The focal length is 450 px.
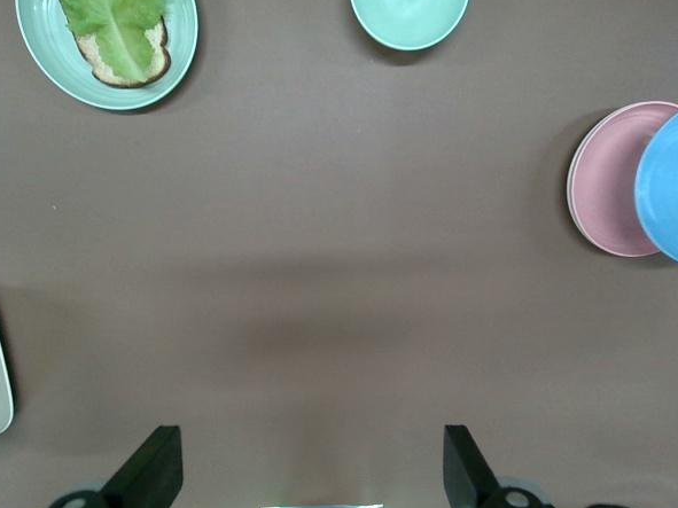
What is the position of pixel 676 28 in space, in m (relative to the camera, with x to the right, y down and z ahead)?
(0.421, -0.282, 0.558)

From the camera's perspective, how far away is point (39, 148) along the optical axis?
561 millimetres

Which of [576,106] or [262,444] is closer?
[576,106]

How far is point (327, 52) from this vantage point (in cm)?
55.0

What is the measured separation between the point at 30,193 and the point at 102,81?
0.175 meters

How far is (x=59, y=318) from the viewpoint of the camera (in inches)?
23.97

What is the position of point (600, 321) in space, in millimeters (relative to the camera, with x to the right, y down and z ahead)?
(381, 99, 638)

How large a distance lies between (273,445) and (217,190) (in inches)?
15.15

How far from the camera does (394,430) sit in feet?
2.177

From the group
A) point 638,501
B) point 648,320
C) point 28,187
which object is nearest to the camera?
point 28,187

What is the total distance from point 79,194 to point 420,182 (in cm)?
44.2

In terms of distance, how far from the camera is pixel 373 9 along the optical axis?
0.521 m

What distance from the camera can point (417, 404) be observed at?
655 mm

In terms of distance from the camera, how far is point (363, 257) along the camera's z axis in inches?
23.83

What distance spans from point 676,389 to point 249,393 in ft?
2.127

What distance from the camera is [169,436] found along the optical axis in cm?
13.9

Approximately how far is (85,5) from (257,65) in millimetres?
196

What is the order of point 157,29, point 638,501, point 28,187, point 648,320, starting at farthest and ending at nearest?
1. point 638,501
2. point 648,320
3. point 28,187
4. point 157,29

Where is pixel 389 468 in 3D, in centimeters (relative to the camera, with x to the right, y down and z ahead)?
(7.9, 33.4, 67.8)

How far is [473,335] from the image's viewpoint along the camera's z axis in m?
0.635

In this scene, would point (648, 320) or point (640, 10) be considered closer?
point (640, 10)

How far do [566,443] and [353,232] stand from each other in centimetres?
47.5

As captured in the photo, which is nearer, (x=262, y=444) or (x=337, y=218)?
(x=337, y=218)
